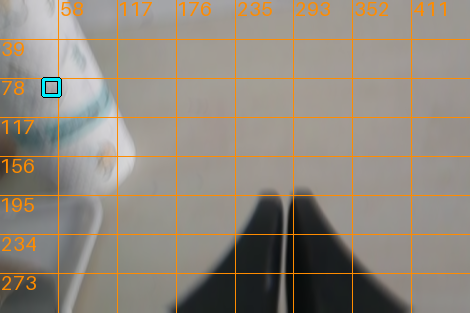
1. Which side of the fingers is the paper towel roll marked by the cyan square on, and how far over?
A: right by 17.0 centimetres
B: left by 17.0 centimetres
B
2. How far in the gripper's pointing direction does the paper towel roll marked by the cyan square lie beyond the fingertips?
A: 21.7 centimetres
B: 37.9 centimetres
A
